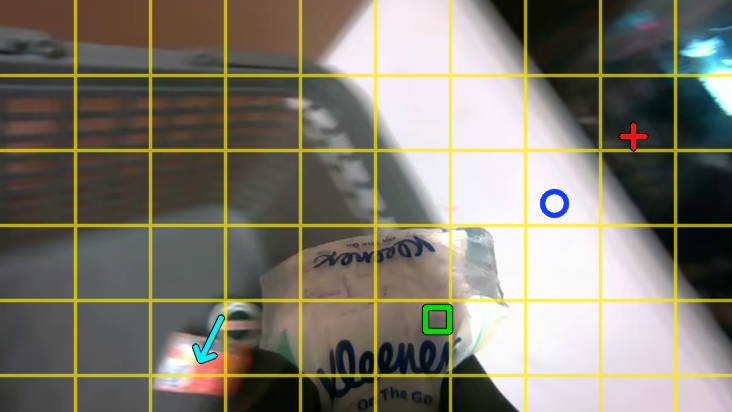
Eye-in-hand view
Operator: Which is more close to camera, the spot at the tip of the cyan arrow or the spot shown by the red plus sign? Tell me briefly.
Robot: the spot at the tip of the cyan arrow
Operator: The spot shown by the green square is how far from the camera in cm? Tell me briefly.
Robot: Approximately 7.2 cm.
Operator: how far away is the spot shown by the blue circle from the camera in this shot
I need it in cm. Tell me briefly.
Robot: Maybe 52.8 cm.
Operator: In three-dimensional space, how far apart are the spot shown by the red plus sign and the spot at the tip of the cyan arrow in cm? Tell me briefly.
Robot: Somewhere around 61.5 cm.
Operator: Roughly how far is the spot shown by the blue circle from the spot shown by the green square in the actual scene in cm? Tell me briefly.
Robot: Just about 51.9 cm.
